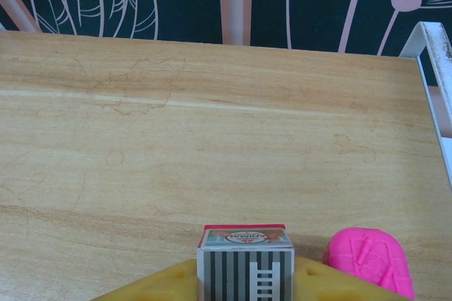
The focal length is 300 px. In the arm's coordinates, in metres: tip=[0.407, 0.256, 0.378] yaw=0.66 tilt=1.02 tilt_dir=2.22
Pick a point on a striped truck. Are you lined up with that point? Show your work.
Striped truck: pixel (245, 276)
Going straight down, the gripper lands at: (245, 274)
Error right in the image ~ 0.000 m
Error up in the image ~ -0.004 m
Image right, in the arm's axes = (cos(yaw), sin(yaw)) = (cos(0.66), sin(0.66)) = (0.790, 0.613)
Image up, in the arm's axes = (-sin(yaw), cos(yaw)) = (-0.613, 0.790)
Move = error right * image right + error up * image up = 0.000 * (0.790, 0.613) + (-0.004) * (-0.613, 0.790) = (0.002, -0.003) m
Target = tip + move = (0.407, 0.256) + (0.002, -0.003) = (0.409, 0.253) m
Length of the move = sqrt(0.002**2 + (-0.003)**2) = 0.004 m
Lined up (within 0.02 m)? 0.004 < 0.02, so yes
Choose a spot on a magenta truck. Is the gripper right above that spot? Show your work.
Magenta truck: pixel (369, 261)
Going straight down, the gripper lands at: (245, 274)
Error right in the image ~ 0.040 m
Error up in the image ~ 0.003 m
Image right, in the arm's axes = (cos(yaw), sin(yaw)) = (cos(0.66), sin(0.66)) = (0.790, 0.613)
Image up, in the arm's axes = (-sin(yaw), cos(yaw)) = (-0.613, 0.790)
Move = error right * image right + error up * image up = 0.040 * (0.790, 0.613) + 0.003 * (-0.613, 0.790) = (0.030, 0.027) m
Target = tip + move = (0.407, 0.256) + (0.030, 0.027) = (0.437, 0.283) m
Length of the move = sqrt(0.030**2 + 0.027**2) = 0.040 m
Lined up (within 0.02 m)? 0.040 >= 0.02, so no
